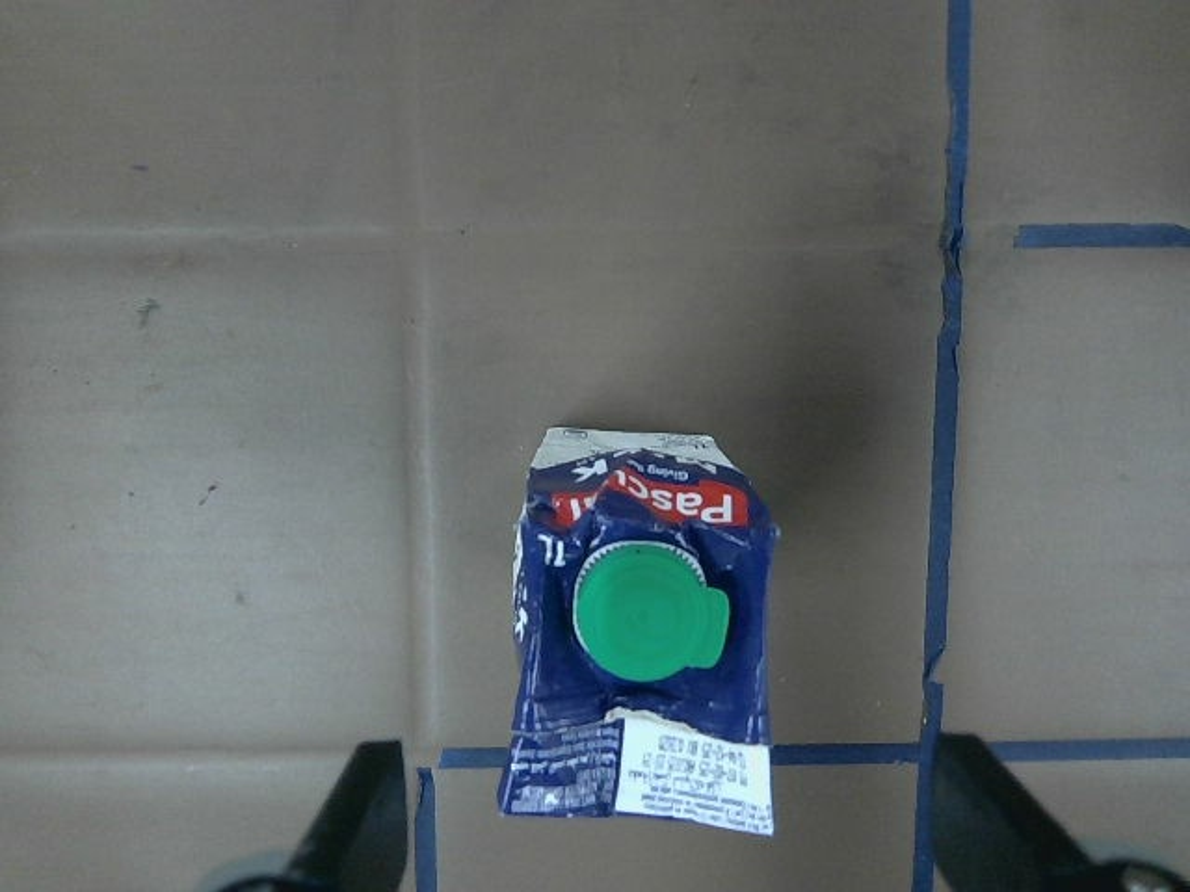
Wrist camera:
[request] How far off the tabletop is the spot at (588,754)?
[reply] around 18.6cm
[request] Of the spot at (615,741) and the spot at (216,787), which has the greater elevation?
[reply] the spot at (615,741)
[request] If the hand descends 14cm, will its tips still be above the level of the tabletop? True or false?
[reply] true
